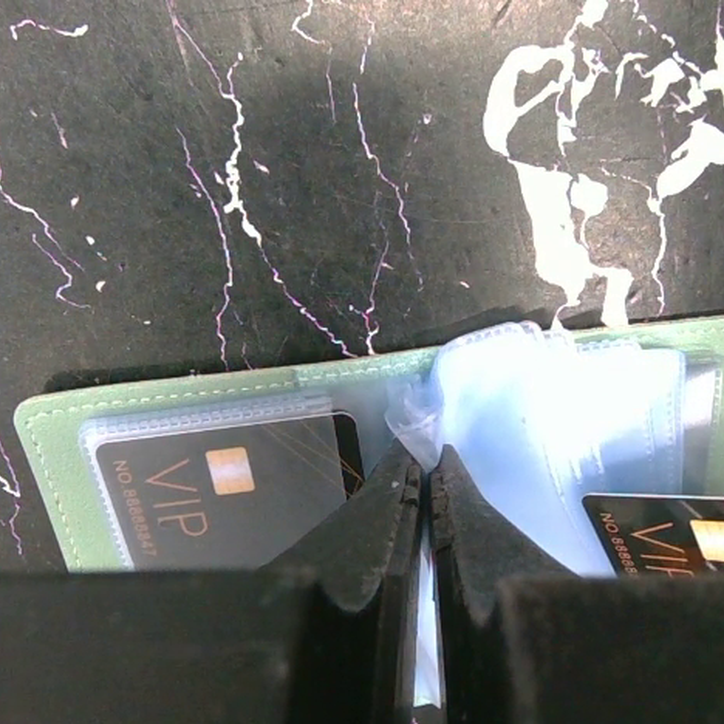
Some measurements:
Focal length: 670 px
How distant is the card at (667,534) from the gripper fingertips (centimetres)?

The separation between the fingertips and the card at (667,534) measures 5.3 cm.

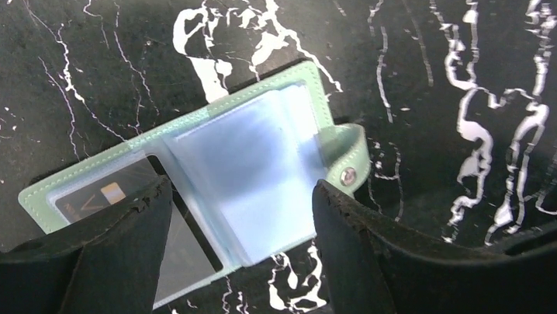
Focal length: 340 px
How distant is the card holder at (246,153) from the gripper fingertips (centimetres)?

The separation between the fingertips and the card holder at (246,153) measures 2.5 cm.

